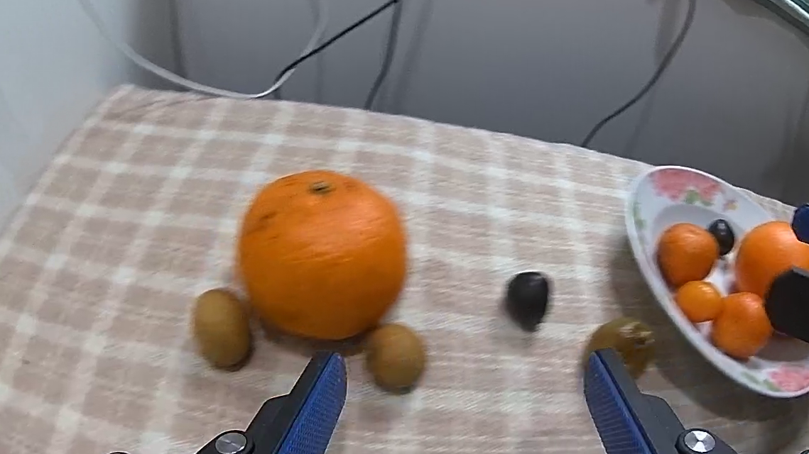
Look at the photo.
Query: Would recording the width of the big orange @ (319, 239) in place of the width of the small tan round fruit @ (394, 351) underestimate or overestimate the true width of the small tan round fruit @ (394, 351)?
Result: overestimate
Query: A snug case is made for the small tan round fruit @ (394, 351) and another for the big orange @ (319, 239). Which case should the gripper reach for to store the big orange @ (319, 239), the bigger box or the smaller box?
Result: the bigger box
